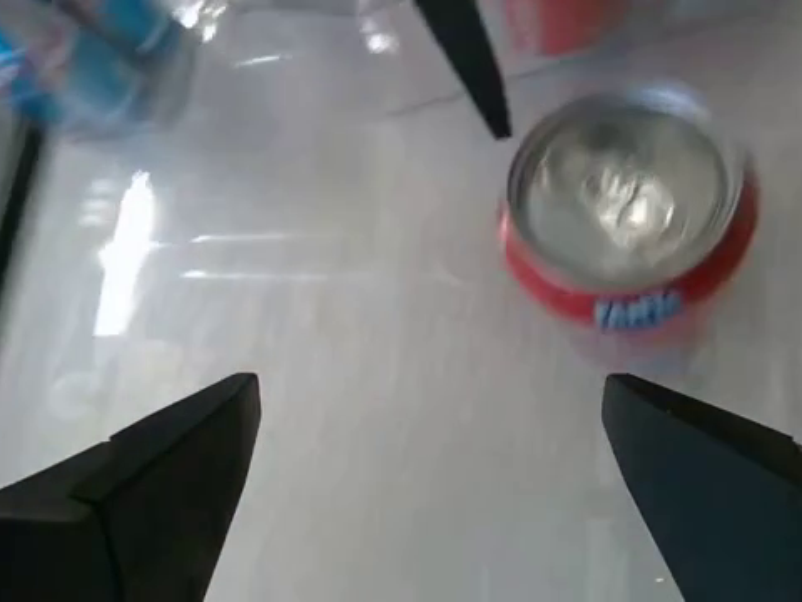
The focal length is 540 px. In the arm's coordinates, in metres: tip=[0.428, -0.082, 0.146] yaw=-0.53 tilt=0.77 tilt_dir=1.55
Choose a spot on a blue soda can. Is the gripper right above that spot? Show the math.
Blue soda can: at (9, 49)
Spot straight below the gripper: (560, 442)
Offset right in the picture: about -0.290 m
Offset up in the picture: about 0.238 m
Picture right, in the arm's axes = (cos(yaw), sin(yaw)) = (cos(-0.53), sin(-0.53)) = (0.863, -0.506)
Picture up, in the arm's axes = (-sin(yaw), cos(yaw)) = (0.506, 0.863)
Move = offset right * picture right + offset up * picture up = -0.290 * (0.863, -0.506) + 0.238 * (0.506, 0.863) = (-0.130, 0.352) m
Goal = tip + move = (0.428, -0.082) + (-0.130, 0.352) = (0.298, 0.270) m
Distance to move = sqrt((-0.130)^2 + 0.352^2) = 0.375 m
Lined up (within 0.02 m)? 0.375 >= 0.02, so no
